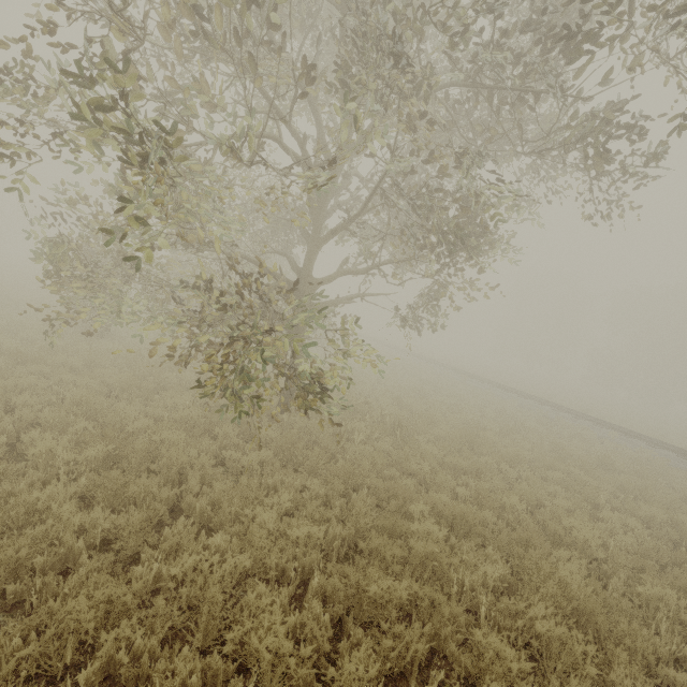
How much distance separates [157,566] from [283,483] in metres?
2.81

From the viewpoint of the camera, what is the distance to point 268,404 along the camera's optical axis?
33.4 feet

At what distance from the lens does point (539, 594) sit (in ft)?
15.0

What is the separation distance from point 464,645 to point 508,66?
15594mm

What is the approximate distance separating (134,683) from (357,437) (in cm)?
647

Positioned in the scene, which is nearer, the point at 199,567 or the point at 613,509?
the point at 199,567

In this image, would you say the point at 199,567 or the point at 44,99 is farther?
the point at 44,99

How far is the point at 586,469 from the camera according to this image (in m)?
11.3

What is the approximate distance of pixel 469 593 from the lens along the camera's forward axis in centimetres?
505

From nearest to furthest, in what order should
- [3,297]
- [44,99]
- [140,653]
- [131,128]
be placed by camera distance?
[140,653]
[131,128]
[44,99]
[3,297]

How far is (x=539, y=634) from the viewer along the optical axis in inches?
179

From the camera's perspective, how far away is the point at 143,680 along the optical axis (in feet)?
10.2

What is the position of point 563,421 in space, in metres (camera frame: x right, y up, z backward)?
(11.73, -4.16, -18.36)

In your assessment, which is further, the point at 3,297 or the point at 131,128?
the point at 3,297

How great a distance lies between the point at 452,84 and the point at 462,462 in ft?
28.7

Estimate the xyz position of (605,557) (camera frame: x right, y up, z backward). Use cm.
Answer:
(523, -426, -684)

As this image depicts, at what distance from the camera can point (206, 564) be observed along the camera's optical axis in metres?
3.99

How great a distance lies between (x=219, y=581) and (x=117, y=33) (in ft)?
22.1

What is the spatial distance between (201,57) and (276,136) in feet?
6.11

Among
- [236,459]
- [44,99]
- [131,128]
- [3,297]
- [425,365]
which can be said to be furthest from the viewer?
[425,365]

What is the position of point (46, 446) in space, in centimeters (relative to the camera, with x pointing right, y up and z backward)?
(-464, -160, -537)

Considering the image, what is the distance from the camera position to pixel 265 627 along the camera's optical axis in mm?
3277
